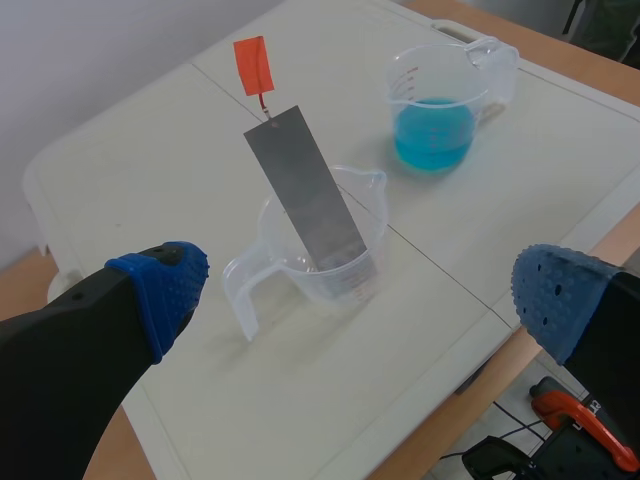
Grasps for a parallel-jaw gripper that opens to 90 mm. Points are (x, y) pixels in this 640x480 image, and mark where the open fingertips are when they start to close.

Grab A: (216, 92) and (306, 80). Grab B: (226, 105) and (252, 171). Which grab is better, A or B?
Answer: A

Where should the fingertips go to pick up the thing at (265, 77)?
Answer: [[232, 90], [290, 81]]

